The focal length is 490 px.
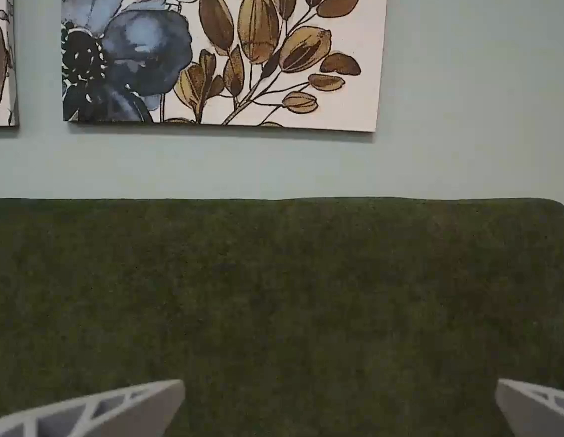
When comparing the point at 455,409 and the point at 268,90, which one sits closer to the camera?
the point at 455,409

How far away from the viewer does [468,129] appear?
1074 millimetres

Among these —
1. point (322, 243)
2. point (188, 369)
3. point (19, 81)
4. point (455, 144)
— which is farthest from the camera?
point (455, 144)

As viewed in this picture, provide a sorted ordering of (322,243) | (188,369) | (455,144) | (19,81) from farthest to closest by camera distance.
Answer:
1. (455,144)
2. (19,81)
3. (322,243)
4. (188,369)

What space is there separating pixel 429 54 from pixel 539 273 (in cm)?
53.9

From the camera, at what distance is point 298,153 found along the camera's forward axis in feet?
3.373

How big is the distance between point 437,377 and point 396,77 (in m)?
0.645

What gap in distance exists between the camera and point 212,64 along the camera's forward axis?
945 millimetres

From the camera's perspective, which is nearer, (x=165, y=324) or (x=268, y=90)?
(x=165, y=324)

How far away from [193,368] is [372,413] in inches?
9.99

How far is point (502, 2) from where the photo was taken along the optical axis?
3.348ft

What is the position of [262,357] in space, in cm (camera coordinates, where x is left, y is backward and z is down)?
(2.7, -63.9, 18.5)

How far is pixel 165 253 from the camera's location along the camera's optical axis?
25.91 inches

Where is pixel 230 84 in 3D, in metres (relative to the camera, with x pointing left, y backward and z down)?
(0.101, -0.958, -0.260)

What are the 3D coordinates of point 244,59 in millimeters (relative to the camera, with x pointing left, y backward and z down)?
(73, -951, -308)

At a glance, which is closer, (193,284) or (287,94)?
(193,284)

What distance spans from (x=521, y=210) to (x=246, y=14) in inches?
24.50

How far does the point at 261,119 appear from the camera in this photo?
0.982m

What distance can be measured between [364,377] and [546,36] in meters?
0.912

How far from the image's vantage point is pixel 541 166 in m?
1.122

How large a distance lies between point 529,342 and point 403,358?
0.214 m

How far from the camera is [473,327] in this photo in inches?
27.01

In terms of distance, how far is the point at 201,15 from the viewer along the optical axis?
3.023 ft
